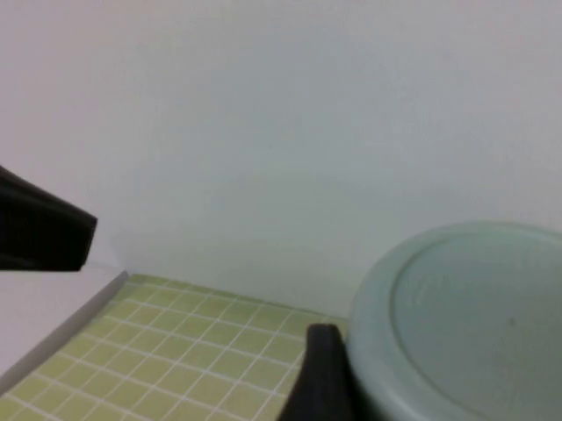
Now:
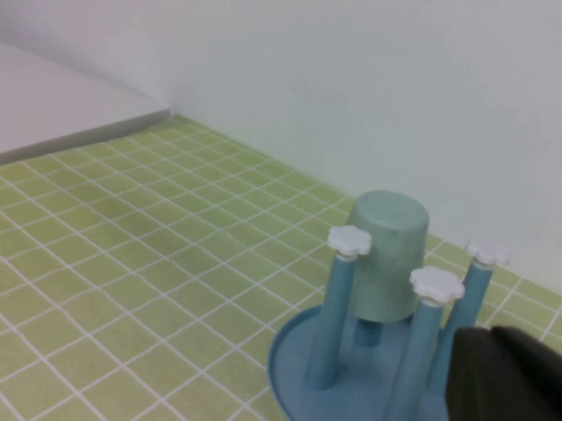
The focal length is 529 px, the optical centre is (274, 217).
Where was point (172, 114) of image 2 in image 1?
[129, 275]
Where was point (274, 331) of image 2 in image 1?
out of view
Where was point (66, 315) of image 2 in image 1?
out of view
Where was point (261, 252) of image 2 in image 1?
out of view
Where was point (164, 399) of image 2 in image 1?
out of view
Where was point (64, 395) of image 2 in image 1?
out of view
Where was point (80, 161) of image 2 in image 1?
[36, 391]
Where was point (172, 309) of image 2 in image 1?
out of view
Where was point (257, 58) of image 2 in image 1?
[177, 206]
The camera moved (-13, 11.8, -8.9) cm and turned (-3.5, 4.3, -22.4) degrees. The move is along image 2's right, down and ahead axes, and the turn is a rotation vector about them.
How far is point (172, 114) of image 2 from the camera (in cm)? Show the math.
In image 1: (129, 275)
Lens distortion: small
Without the rotation = (129, 275) rotated by (3.5, -4.3, 22.4) degrees = (81, 176)
Disparity in x = 81 - 172 = -91 px
Pixels from centre = 81 - 274 = -193 px
Depth = (focal length * move right - pixels from centre * move ahead) / disparity = (529 * (-13) - (-193) * (-8.9)) / (-91) = (-6877 - 1717.7) / (-91) = -8594.7 / (-91) = 94.4 cm
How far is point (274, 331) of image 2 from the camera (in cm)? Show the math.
In image 1: out of view, so can't triangulate
Depth: about 48.8 cm
